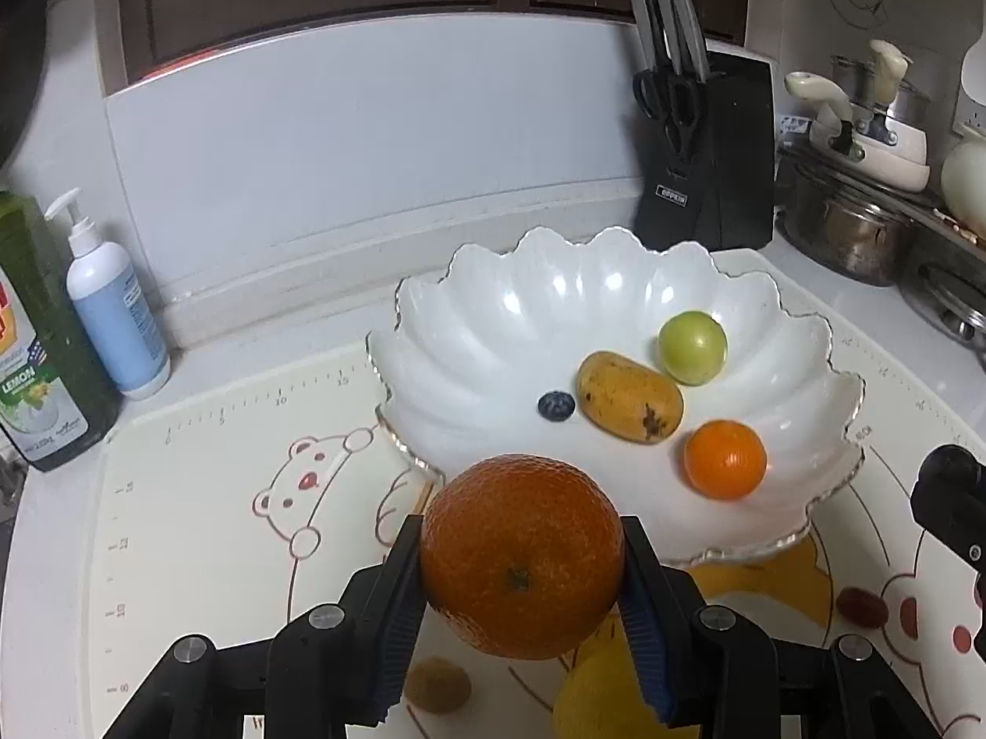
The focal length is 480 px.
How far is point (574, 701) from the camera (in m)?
0.144
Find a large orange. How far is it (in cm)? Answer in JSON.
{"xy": [519, 556], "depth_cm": 8.8}
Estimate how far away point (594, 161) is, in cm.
47.8
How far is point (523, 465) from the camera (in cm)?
10.3
